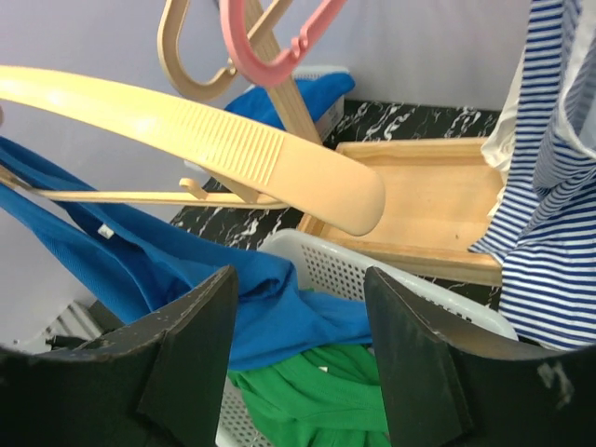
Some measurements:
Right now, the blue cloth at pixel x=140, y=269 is 25.4 cm from the gripper tips.
